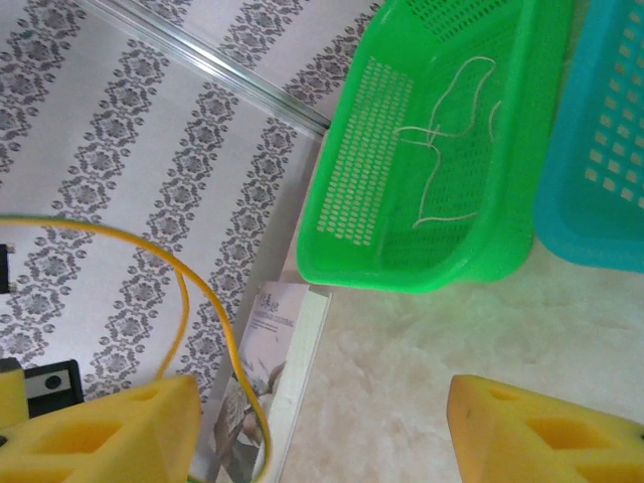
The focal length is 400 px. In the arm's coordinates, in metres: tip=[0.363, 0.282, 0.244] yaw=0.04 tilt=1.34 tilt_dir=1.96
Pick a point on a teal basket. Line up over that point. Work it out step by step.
Teal basket: at (589, 206)
Where the gripper would land: right of the image
Offset right in the image ~ 0.039 m (measured parallel to the ground, though from here the point appears left of the landing spot)
Offset up in the image ~ 0.115 m
Image right, in the arm's axes = (cos(yaw), sin(yaw)) = (cos(0.04), sin(0.04)) = (0.999, 0.040)
Image up, in the arm's axes = (-sin(yaw), cos(yaw)) = (-0.040, 0.999)
Move = offset right * image right + offset up * image up = 0.039 * (0.999, 0.040) + 0.115 * (-0.040, 0.999) = (0.034, 0.116) m
New position = tip + move = (0.363, 0.282) + (0.034, 0.116) = (0.397, 0.398) m
Distance to move = sqrt(0.034**2 + 0.116**2) = 0.121 m
Lined up before moving (within 0.02 m)? 0.121 >= 0.02, so no
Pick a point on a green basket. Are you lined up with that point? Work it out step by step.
Green basket: at (363, 240)
Where the gripper would land: right of the image
Offset right in the image ~ -0.193 m
Offset up in the image ~ 0.283 m
Image right, in the arm's axes = (cos(yaw), sin(yaw)) = (cos(0.04), sin(0.04)) = (0.999, 0.040)
Image up, in the arm's axes = (-sin(yaw), cos(yaw)) = (-0.040, 0.999)
Move = offset right * image right + offset up * image up = -0.193 * (0.999, 0.040) + 0.283 * (-0.040, 0.999) = (-0.204, 0.275) m
New position = tip + move = (0.363, 0.282) + (-0.204, 0.275) = (0.159, 0.557) m
Distance to move = sqrt((-0.204)**2 + 0.275**2) = 0.342 m
Lined up (within 0.02 m)? 0.342 >= 0.02, so no
